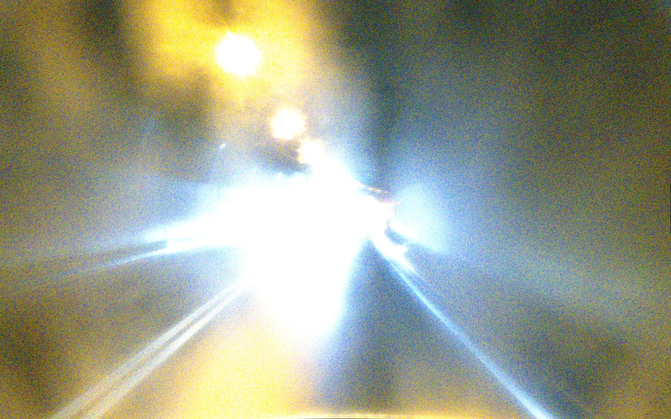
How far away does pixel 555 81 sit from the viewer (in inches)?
330

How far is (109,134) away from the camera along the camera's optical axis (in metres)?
17.2

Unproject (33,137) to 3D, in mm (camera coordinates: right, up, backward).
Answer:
(-7109, 1525, -13032)

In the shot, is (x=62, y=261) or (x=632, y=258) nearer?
(x=632, y=258)

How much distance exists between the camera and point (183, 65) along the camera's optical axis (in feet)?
48.0

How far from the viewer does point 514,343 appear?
6245 millimetres

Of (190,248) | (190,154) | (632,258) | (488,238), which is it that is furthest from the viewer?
(190,154)

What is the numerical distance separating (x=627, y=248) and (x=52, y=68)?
12.3m

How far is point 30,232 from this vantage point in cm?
1292

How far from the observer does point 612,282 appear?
6659mm

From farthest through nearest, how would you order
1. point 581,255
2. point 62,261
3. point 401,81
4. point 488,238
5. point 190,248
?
point 190,248
point 401,81
point 62,261
point 488,238
point 581,255

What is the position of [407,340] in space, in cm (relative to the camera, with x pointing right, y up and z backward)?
(80, -154, -676)

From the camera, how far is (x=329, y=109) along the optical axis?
21350 mm

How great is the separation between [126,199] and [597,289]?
15.8 meters

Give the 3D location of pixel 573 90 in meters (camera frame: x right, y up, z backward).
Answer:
(3.23, 1.53, -7.85)

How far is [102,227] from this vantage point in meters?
16.9

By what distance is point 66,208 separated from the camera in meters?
14.9

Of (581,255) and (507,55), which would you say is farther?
(507,55)

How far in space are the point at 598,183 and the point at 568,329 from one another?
188 cm

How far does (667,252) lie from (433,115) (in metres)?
12.4

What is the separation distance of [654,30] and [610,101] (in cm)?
110

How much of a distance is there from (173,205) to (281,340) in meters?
18.3

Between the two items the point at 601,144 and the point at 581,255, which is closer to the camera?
the point at 601,144
